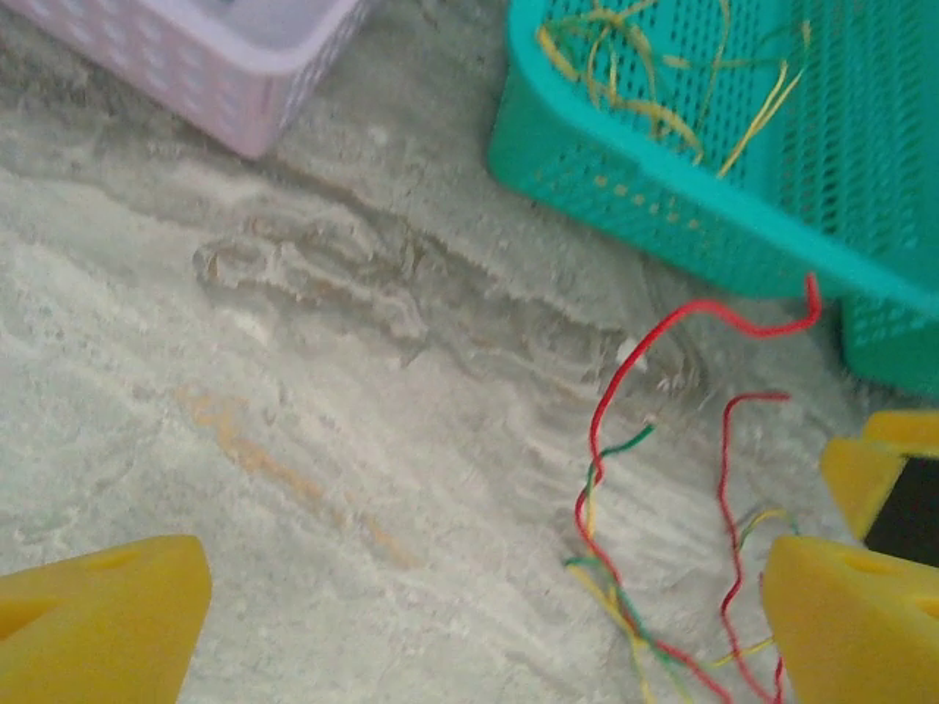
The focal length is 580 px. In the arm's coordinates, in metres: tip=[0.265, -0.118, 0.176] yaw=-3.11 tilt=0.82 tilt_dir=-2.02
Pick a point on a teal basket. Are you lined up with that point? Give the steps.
Teal basket: pixel (829, 197)
Spot straight below the gripper: (310, 531)
Error right in the picture ≈ 0.287 m
Error up in the picture ≈ 0.193 m
Picture right, in the arm's axes = (cos(yaw), sin(yaw)) = (cos(-3.11), sin(-3.11)) = (-1.000, -0.032)
Picture up, in the arm's axes = (-sin(yaw), cos(yaw)) = (0.032, -1.000)
Move = error right × picture right + error up × picture up = 0.287 × (-1.000, -0.032) + 0.193 × (0.032, -1.000) = (-0.281, -0.202) m
New position = tip + move = (0.265, -0.118) + (-0.281, -0.202) = (-0.016, -0.320) m
Length of the move = √((-0.281)² + (-0.202)²) = 0.346 m
Lined up (within 0.02 m)? 0.346 ≥ 0.02, so no
